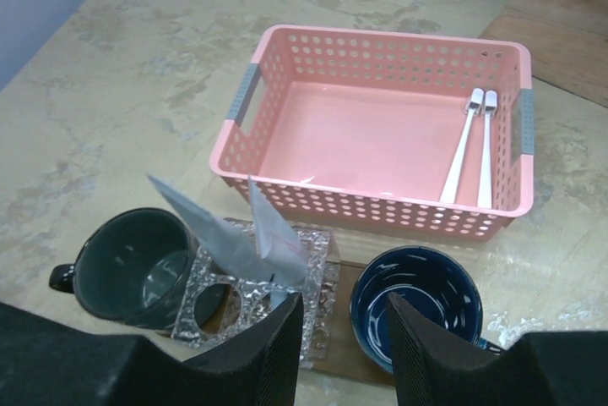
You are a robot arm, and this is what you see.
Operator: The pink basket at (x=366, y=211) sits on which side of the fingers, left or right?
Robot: Pretty sure it's right.
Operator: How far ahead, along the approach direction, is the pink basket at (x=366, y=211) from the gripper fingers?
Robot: About 7.2 in.
